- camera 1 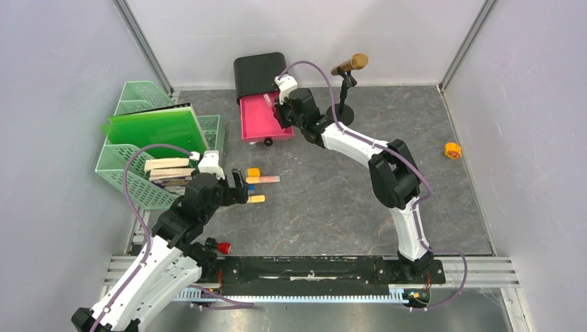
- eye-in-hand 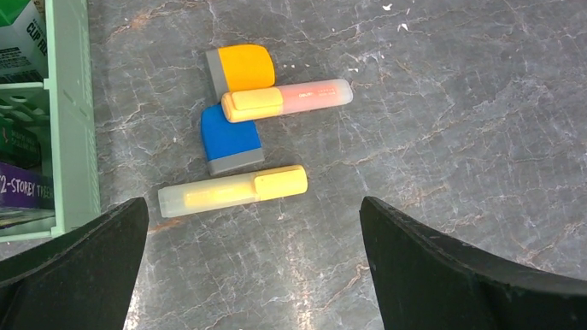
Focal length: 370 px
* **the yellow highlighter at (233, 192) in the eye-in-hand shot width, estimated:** 0.023 metres.
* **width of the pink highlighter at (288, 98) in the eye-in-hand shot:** 0.022 metres.
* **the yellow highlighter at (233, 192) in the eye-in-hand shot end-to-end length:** 0.116 metres.
